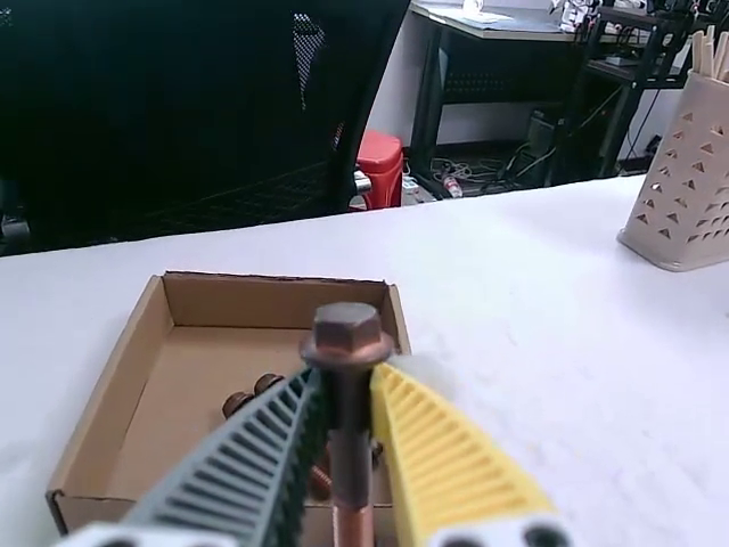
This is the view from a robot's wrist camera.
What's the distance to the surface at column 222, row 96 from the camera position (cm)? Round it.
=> Roughly 61 cm from the viewpoint.
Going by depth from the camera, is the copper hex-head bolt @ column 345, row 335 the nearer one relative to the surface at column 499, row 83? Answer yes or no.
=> yes
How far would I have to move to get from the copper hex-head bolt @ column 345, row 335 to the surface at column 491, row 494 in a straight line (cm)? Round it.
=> Straight line: 4 cm.
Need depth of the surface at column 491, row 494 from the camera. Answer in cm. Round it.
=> 8 cm, roughly.
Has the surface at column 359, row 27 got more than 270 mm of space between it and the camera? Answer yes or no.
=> yes
